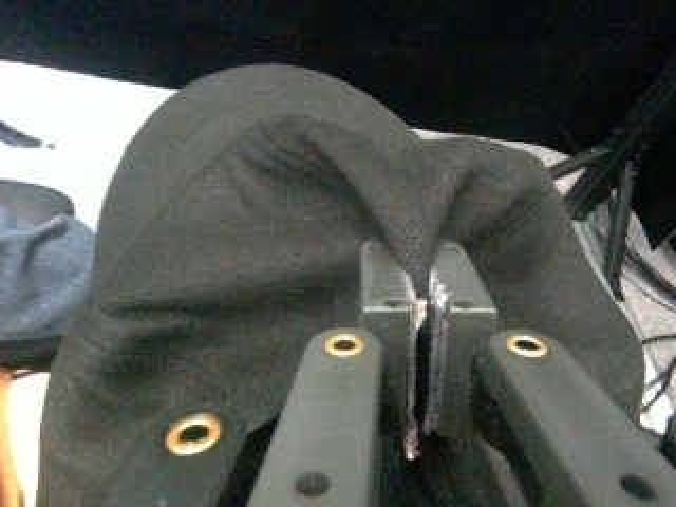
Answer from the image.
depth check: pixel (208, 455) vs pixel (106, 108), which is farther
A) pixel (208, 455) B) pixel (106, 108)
B
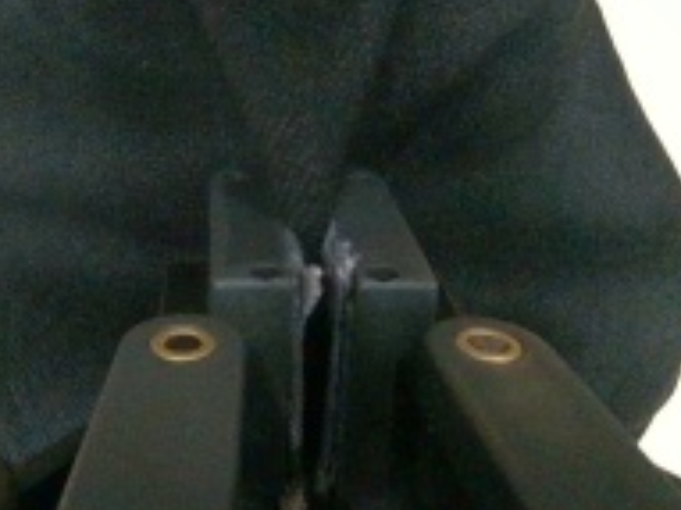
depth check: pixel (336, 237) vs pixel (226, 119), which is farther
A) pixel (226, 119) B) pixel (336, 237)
A
